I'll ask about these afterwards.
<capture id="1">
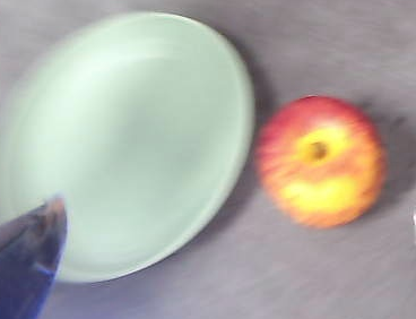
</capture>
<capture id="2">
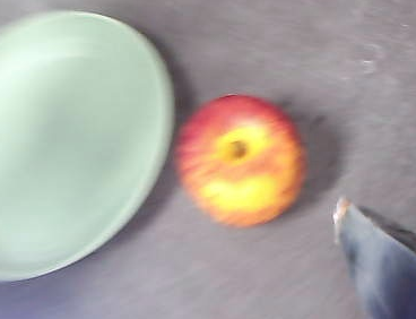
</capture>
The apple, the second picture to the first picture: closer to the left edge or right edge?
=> right edge
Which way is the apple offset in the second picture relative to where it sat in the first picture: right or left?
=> left
